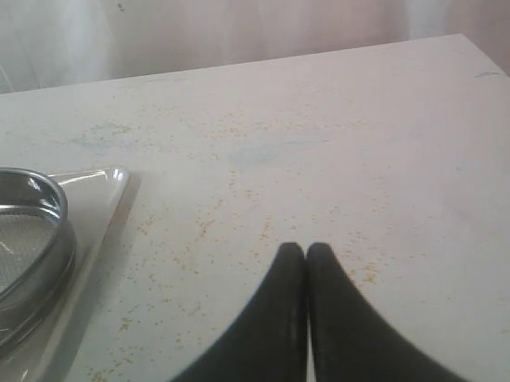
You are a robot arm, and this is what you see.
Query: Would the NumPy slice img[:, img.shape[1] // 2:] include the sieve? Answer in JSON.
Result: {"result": "no"}
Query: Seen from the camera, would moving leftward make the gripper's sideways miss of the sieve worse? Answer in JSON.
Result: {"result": "no"}
